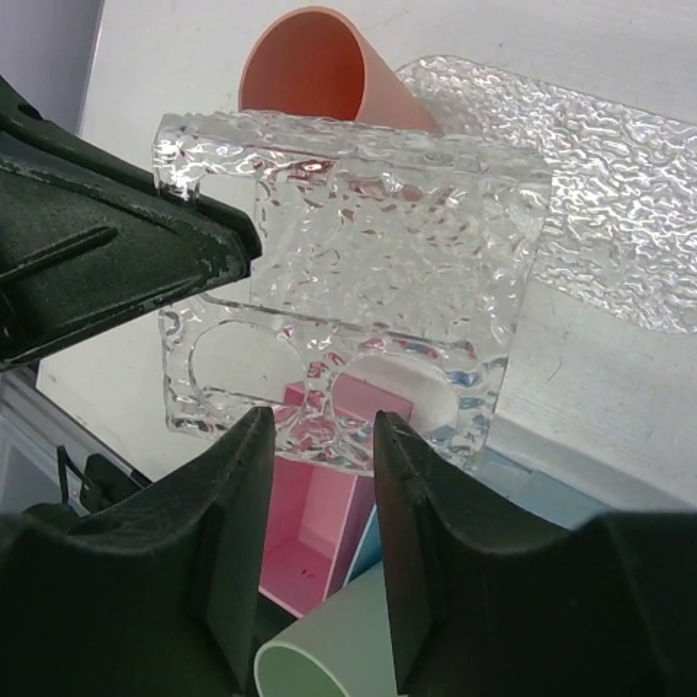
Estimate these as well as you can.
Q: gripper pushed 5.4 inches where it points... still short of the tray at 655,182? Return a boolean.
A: True
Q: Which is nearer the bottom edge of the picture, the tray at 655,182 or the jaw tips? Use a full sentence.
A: The jaw tips are closer to the bottom edge than the tray at 655,182.
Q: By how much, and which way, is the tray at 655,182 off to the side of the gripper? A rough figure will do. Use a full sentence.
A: The off-center distance of the tray at 655,182 from the gripper centerline is 8 inches right.
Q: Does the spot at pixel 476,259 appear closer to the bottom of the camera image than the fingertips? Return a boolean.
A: False.
